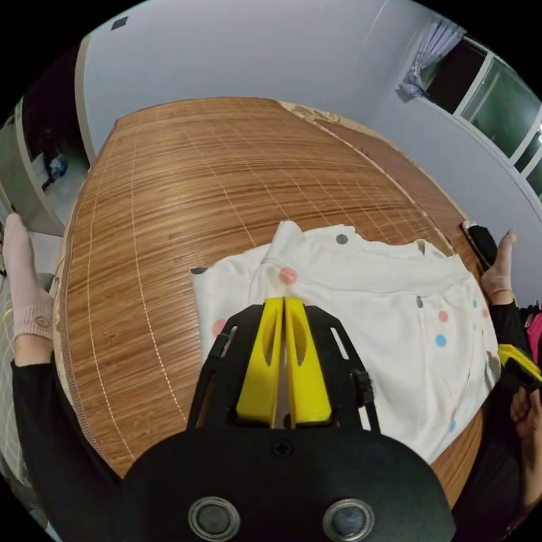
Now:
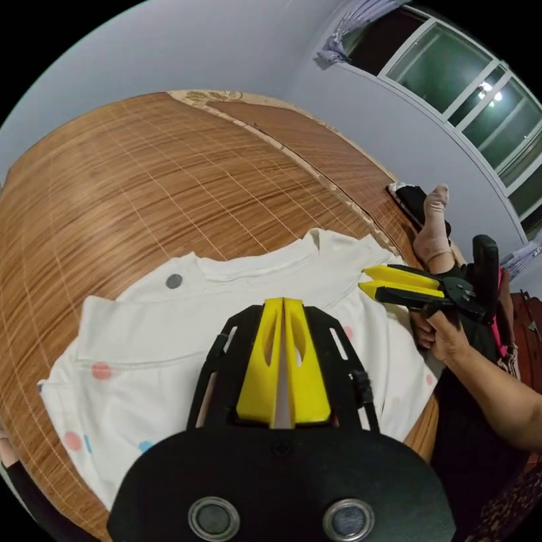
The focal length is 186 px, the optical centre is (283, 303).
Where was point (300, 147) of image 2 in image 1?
[396, 175]
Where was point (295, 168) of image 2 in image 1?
[397, 192]
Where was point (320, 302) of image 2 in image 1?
[428, 286]
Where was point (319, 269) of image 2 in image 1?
[424, 266]
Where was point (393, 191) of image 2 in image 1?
[466, 228]
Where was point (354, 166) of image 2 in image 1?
[435, 200]
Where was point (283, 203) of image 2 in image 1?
[395, 216]
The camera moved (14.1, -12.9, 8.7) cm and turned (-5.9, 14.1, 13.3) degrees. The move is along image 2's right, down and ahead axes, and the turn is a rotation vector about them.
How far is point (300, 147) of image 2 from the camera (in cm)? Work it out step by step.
Same point in image 1: (396, 175)
Lens distortion: too large to triangulate
Estimated depth: about 58.7 cm
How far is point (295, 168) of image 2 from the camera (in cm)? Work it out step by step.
Same point in image 1: (397, 192)
Lens distortion: too large to triangulate
Estimated depth: about 48.4 cm
